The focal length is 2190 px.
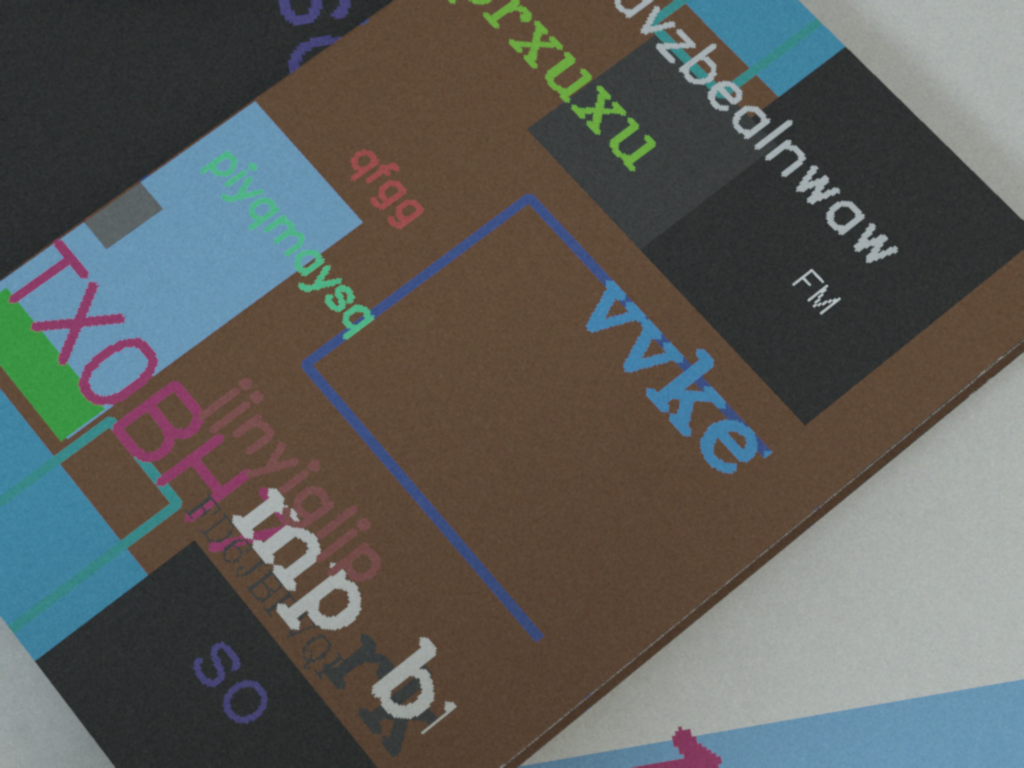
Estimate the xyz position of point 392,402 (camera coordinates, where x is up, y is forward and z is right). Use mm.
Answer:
(-3, 391, -21)

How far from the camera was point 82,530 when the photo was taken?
15.10 inches

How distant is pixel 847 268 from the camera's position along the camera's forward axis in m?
0.400

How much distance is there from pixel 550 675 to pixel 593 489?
0.034 meters

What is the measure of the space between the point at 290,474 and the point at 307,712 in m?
0.043

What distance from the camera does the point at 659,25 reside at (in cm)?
41.9

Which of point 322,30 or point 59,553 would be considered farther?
point 322,30

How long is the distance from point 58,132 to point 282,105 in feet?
0.152

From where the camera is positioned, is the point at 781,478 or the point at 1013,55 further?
the point at 1013,55

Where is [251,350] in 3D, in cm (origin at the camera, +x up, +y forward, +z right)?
(0.6, 39.6, -4.7)

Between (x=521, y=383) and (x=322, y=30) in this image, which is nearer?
(x=521, y=383)

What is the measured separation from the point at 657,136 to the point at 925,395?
7.0 centimetres

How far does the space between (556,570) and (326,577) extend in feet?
0.131

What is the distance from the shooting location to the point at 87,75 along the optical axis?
0.431 metres

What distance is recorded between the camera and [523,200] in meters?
0.406

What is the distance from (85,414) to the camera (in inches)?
15.42

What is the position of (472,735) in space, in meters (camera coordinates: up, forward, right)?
(-0.059, 0.369, -0.007)

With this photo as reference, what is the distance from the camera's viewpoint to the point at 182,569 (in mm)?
380

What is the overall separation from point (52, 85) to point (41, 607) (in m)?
0.110

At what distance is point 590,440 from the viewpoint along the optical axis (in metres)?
0.388

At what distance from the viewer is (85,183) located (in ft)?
1.383
